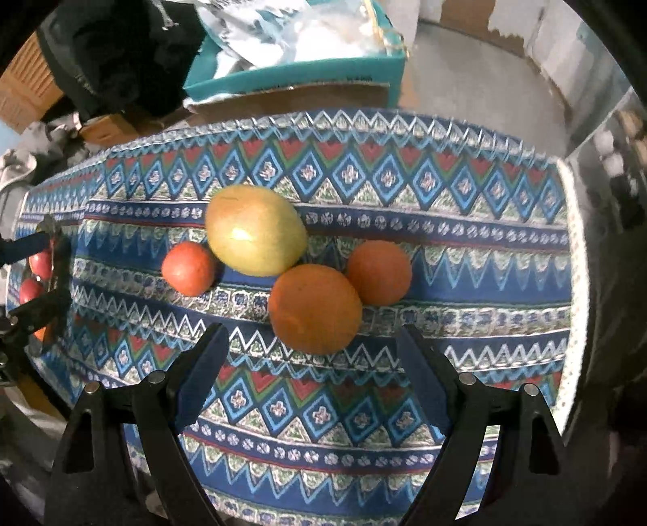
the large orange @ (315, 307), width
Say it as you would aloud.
six centimetres
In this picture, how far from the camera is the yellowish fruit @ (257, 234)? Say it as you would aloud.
fifteen centimetres
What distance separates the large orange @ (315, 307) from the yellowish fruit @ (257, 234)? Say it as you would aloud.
six centimetres
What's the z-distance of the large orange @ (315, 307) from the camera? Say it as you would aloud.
fifteen centimetres
